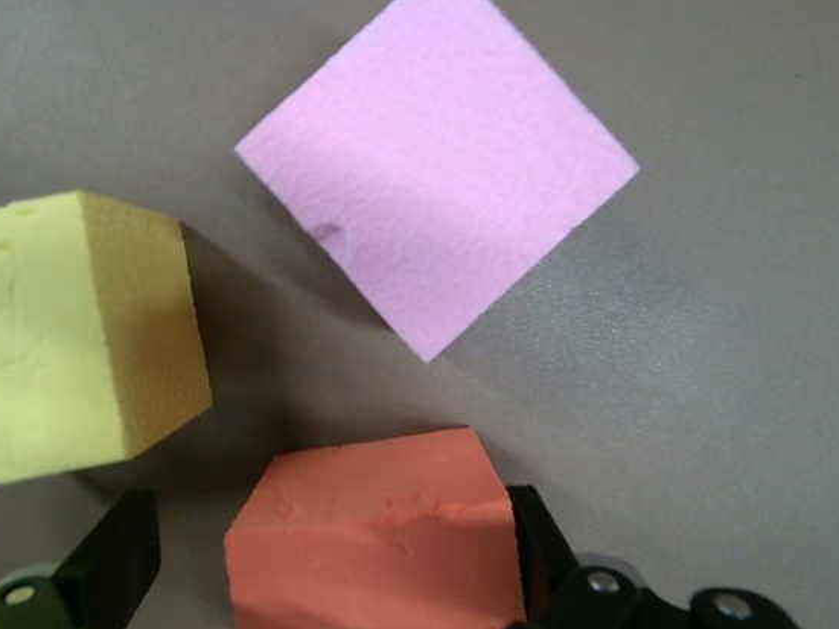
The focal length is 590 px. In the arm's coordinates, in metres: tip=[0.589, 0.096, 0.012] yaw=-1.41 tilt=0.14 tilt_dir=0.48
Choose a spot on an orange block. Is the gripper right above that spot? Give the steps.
Orange block: pixel (378, 544)
Spot straight below the gripper: (332, 495)
Offset right in the image ~ 0.014 m
Offset up in the image ~ 0.003 m
Image right, in the arm's axes = (cos(yaw), sin(yaw)) = (cos(-1.41), sin(-1.41)) = (0.160, -0.987)
Image up, in the arm's axes = (-sin(yaw), cos(yaw)) = (0.987, 0.160)
Move = offset right * image right + offset up * image up = 0.014 * (0.160, -0.987) + 0.003 * (0.987, 0.160) = (0.005, -0.013) m
Goal = tip + move = (0.589, 0.096) + (0.005, -0.013) = (0.594, 0.083) m
Length of the move = sqrt(0.005**2 + (-0.013)**2) = 0.014 m
Lined up (within 0.02 m)? 0.014 < 0.02, so yes
